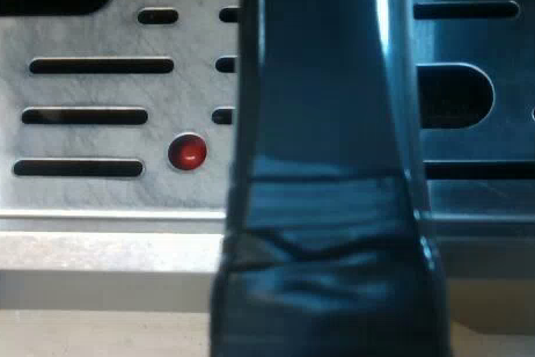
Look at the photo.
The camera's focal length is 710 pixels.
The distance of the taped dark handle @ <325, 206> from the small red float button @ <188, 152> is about 11.4 cm.
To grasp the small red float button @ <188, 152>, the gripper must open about 1.1 cm.
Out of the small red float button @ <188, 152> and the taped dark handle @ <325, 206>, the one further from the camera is the small red float button.
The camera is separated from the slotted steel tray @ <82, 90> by 20.4 cm.
